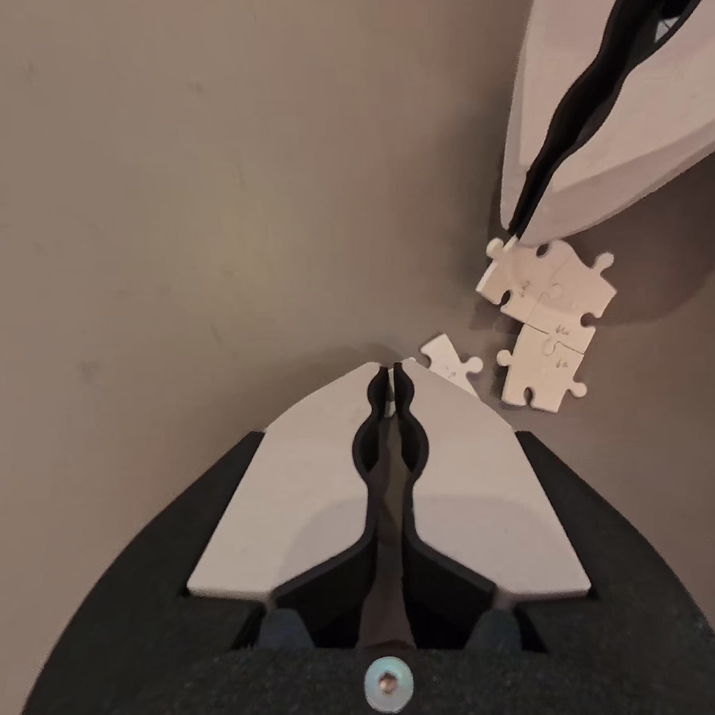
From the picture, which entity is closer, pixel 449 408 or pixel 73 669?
pixel 73 669

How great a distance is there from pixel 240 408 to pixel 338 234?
6.9cm

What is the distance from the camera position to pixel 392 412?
0.142 metres

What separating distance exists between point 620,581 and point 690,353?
139mm

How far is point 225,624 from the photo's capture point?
0.057 meters

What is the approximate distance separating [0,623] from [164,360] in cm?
9.3

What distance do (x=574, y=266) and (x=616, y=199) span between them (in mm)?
44

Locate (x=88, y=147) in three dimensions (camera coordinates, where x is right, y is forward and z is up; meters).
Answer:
(-0.085, 0.150, 0.066)

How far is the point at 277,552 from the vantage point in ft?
0.220

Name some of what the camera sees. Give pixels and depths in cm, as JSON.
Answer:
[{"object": "table", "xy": [170, 225], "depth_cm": 14.8}]

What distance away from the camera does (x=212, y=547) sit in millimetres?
69

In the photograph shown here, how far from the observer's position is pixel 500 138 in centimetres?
16.0

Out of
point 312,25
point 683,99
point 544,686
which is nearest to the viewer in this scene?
point 544,686

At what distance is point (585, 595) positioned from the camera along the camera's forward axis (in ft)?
0.185

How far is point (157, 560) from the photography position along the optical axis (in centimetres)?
6.8

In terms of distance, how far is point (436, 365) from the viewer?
0.146 meters

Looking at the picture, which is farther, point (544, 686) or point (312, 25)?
point (312, 25)

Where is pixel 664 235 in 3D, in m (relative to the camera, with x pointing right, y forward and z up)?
(0.123, 0.160, 0.048)
